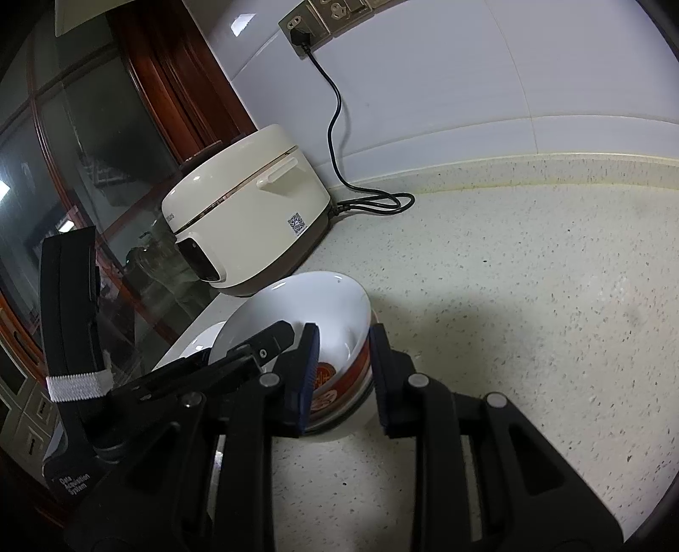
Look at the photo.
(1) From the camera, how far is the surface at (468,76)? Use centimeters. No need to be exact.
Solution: 23 cm
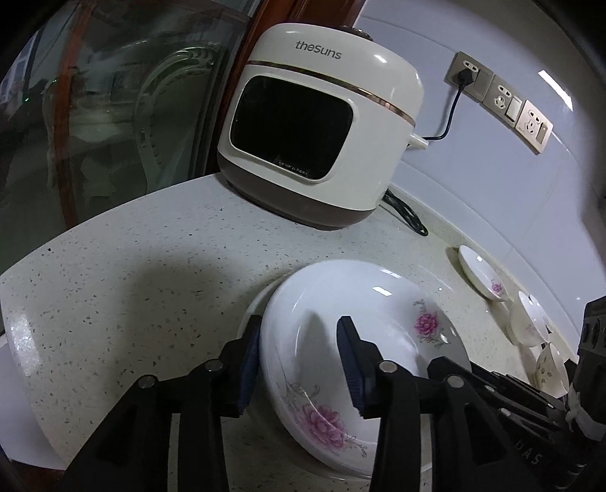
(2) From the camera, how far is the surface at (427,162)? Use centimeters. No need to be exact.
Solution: 38 cm
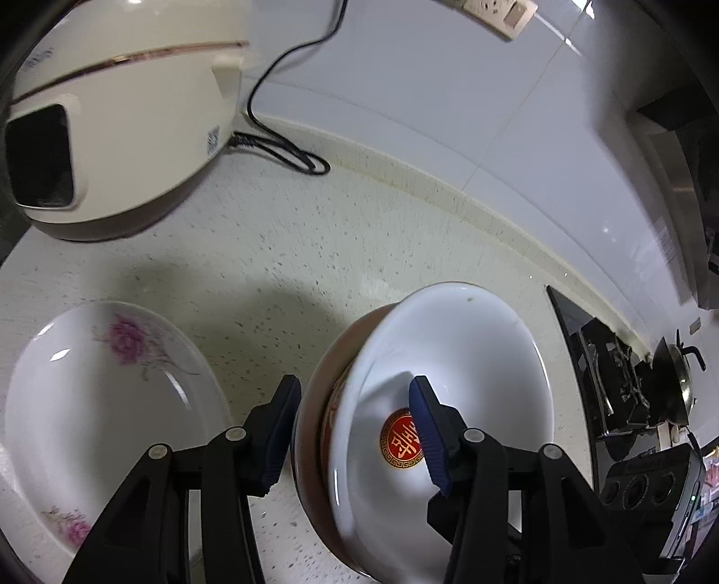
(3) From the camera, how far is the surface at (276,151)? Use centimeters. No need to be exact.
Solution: 34 cm
